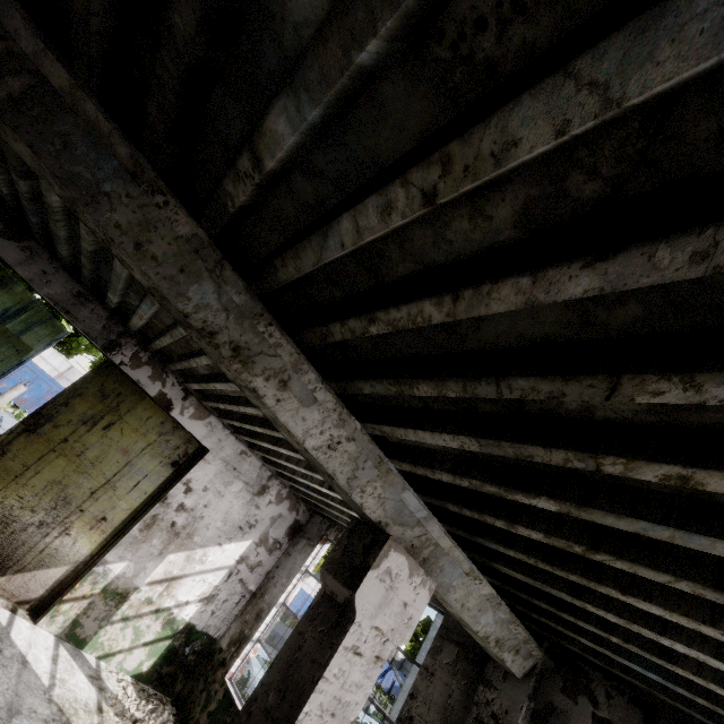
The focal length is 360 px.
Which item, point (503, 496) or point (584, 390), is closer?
point (584, 390)

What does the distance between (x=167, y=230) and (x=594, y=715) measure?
6286mm

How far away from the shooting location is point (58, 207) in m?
4.53

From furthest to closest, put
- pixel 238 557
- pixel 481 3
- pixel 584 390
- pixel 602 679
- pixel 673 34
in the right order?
pixel 238 557 > pixel 602 679 > pixel 584 390 > pixel 481 3 > pixel 673 34

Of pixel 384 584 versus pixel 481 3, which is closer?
pixel 481 3

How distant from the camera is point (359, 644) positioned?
2.86 metres

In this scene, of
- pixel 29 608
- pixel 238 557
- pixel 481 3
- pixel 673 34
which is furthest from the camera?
pixel 238 557

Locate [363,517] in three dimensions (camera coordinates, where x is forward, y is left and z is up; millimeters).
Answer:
(3314, -16, -1424)

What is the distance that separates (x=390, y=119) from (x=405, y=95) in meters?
0.11

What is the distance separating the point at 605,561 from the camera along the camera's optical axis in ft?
7.95

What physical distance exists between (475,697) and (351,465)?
3961 mm

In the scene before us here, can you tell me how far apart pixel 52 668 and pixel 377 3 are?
9.00m

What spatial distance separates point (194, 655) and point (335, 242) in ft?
31.8

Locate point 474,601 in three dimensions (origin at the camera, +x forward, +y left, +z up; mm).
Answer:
(3832, -1192, -2533)

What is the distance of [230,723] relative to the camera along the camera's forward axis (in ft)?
20.9

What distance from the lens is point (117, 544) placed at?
7.03 m

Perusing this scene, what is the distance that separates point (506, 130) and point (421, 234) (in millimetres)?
661

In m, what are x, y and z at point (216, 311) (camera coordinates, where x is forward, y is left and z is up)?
(2.40, 0.96, 0.33)

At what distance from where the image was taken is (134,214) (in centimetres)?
214

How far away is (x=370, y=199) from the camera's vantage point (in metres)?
1.54

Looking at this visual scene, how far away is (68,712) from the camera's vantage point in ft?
17.2

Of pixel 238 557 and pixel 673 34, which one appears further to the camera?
pixel 238 557

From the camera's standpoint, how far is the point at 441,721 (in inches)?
186
